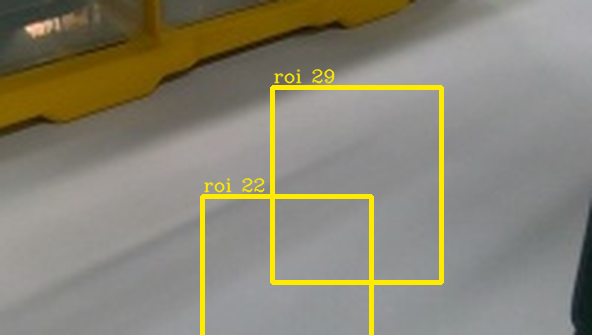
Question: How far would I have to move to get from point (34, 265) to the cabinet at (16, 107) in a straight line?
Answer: 0.083 metres

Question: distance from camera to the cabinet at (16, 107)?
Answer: 0.263 metres

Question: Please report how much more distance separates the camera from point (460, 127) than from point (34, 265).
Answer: 0.105 metres

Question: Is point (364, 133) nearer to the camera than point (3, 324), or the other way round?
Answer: point (3, 324)

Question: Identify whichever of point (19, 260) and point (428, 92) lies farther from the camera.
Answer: point (428, 92)

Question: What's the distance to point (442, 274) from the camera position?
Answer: 0.239 metres

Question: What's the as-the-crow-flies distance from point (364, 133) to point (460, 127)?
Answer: 0.049 metres

